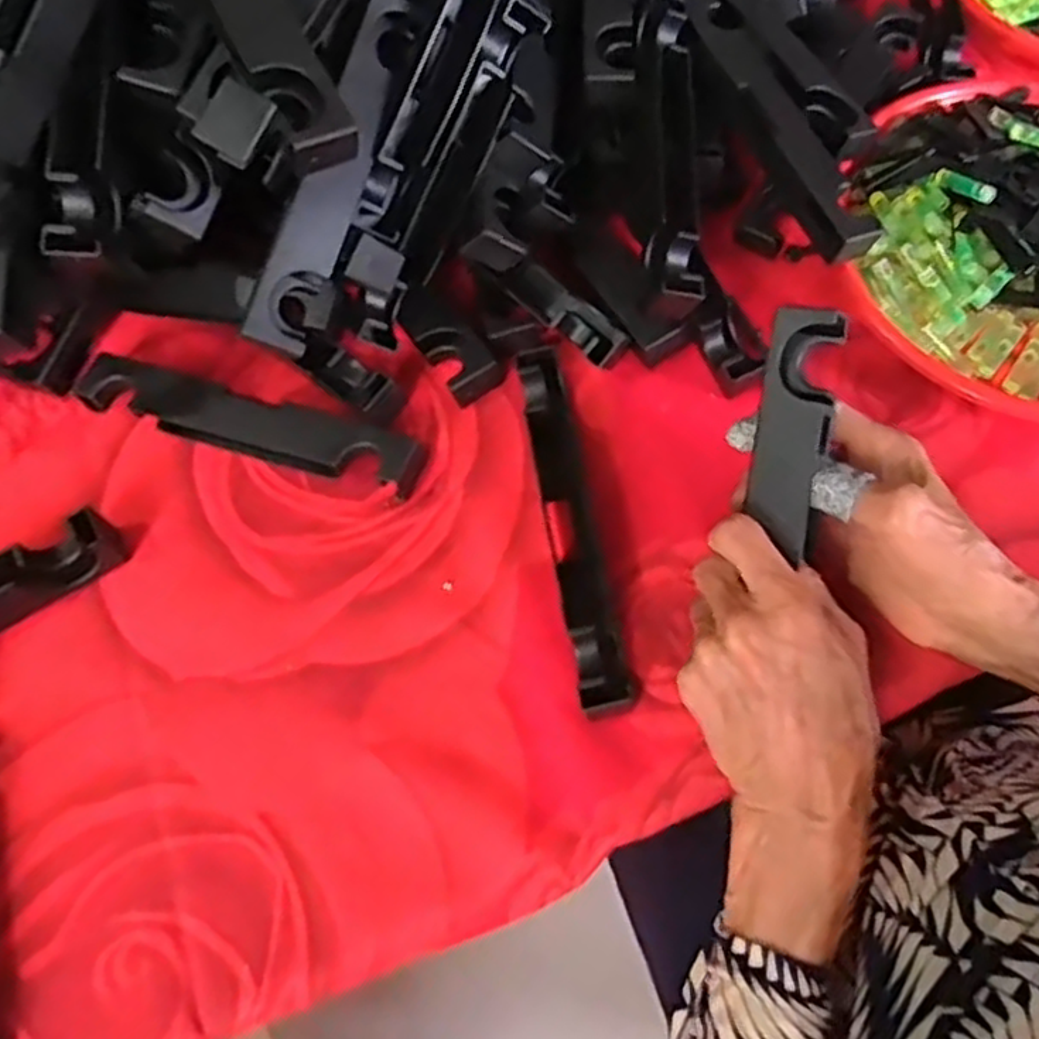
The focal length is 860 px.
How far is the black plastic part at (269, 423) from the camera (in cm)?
47.3
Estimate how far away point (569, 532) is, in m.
0.425
